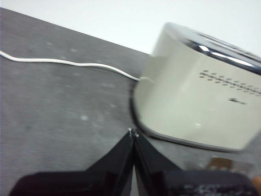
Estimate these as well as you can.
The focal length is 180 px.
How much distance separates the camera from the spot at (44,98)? Approx. 13 in
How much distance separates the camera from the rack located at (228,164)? Approx. 10 in
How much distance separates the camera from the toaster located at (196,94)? Approx. 11 in
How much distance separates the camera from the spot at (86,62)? Approx. 20 in
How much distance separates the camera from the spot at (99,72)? Approx. 19 in
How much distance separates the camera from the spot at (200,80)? Approx. 10 in
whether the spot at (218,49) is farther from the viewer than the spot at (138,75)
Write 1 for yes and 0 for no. 0
